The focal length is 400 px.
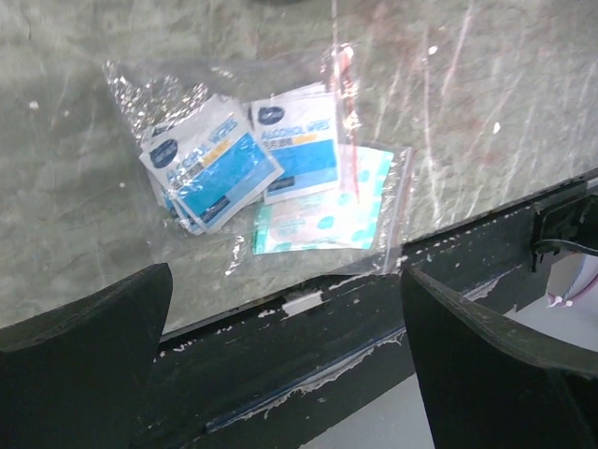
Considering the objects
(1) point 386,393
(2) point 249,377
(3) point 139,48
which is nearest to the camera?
(3) point 139,48

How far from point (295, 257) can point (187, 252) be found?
6.9 centimetres

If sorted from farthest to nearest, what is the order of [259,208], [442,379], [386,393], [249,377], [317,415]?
[386,393] > [317,415] > [249,377] > [259,208] > [442,379]

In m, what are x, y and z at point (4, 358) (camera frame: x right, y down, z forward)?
(-0.049, 0.022, 0.066)

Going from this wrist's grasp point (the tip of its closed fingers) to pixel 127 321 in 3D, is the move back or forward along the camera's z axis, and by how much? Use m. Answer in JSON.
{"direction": "back", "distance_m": 0.037}

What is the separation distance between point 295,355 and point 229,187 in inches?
5.07

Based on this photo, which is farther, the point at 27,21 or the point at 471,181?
the point at 471,181

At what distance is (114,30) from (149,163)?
0.055m

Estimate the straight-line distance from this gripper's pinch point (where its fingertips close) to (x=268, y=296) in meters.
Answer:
0.098

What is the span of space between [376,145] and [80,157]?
16.9 cm

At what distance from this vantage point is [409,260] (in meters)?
0.313

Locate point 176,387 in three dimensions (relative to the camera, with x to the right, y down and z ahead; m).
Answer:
(-0.067, 0.090, 0.220)

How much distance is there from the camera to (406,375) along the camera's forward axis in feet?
1.125

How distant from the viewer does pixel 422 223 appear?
0.311 m

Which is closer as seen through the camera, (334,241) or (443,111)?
(334,241)

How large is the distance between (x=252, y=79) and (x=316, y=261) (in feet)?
0.382

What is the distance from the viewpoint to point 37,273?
169 millimetres

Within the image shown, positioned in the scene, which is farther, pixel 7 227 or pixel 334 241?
pixel 334 241

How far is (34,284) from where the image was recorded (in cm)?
17.0

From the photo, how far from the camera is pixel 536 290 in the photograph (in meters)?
0.454

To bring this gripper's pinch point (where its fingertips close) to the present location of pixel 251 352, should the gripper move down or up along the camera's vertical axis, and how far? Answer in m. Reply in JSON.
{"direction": "down", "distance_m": 0.059}

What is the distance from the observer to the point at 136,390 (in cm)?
11.9

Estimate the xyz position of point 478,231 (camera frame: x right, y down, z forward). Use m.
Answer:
(0.160, 0.006, 0.358)

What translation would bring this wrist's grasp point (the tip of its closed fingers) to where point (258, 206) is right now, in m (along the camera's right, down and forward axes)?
(-0.017, -0.028, 0.070)

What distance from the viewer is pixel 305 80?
220mm

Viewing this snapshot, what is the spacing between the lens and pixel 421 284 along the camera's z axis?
12.3 centimetres

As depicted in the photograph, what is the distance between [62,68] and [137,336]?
110mm
